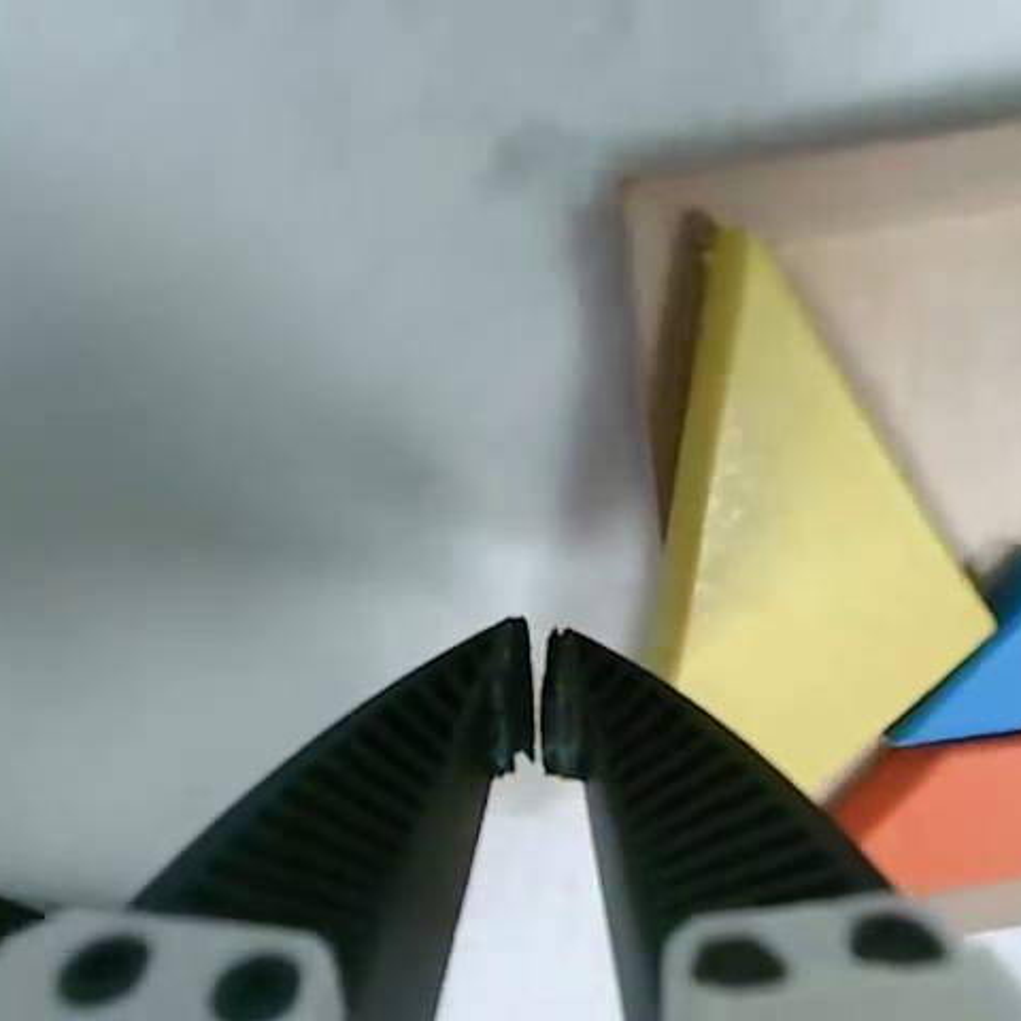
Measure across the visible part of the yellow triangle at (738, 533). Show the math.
Real size ≈ 3.6 cm
Endpoints: (657, 583), (886, 443)
Size in pixels = √((886 − 657)² + (583 − 443)²) = 268 px
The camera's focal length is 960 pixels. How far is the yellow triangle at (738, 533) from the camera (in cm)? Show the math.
Distance from the camera = focal length × real size ÷ size in pixels = 960 × 3.6 ÷ 268 = 12.9 cm
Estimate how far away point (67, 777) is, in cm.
14.2
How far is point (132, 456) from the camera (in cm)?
12.6
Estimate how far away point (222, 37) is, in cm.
11.0
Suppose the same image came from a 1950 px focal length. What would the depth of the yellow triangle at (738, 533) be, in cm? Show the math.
Distance from the camera = focal length × real size ÷ size in pixels = 1950 × 3.6 ÷ 268 = 26.2 cm
